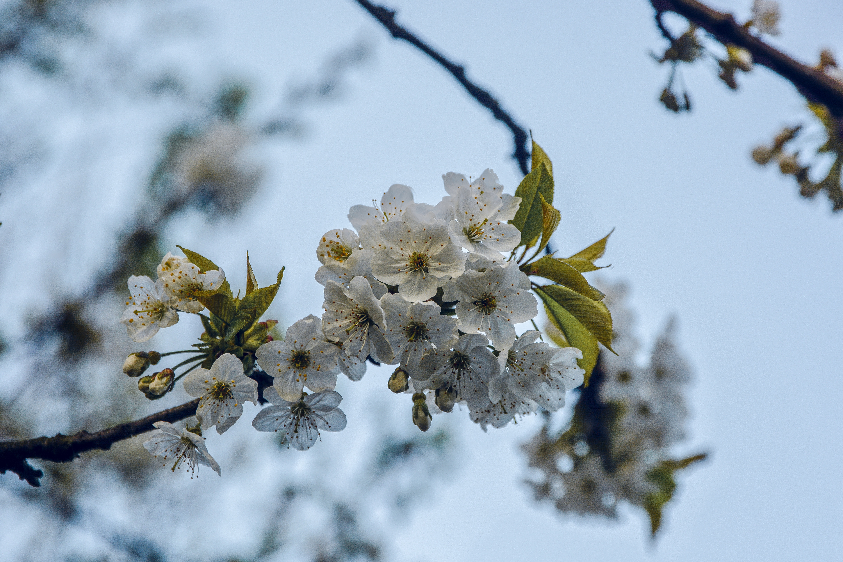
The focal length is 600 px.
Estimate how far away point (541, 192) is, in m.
0.199
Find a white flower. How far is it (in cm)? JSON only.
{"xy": [417, 258], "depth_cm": 18.4}
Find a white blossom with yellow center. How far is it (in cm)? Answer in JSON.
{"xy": [300, 360], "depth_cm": 19.1}
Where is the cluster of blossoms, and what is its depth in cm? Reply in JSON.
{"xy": [370, 317], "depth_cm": 18.5}
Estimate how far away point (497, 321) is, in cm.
18.7
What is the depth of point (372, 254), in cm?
19.1
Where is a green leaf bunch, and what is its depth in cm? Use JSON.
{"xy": [562, 272], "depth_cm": 19.3}
